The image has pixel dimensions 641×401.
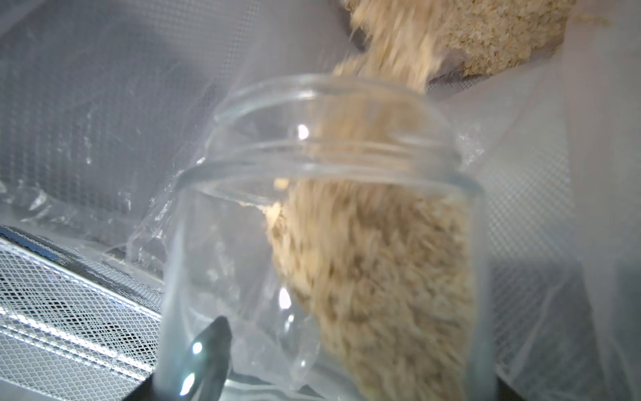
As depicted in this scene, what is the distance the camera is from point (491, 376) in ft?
0.221
